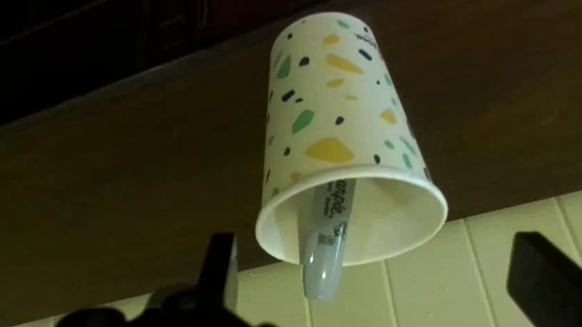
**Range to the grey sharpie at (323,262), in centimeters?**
~24.9 cm

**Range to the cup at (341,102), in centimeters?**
~22.4 cm

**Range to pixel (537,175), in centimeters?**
~42.4 cm

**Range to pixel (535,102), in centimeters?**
~34.5 cm

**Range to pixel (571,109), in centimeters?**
~35.6 cm

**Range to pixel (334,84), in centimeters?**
~23.2 cm

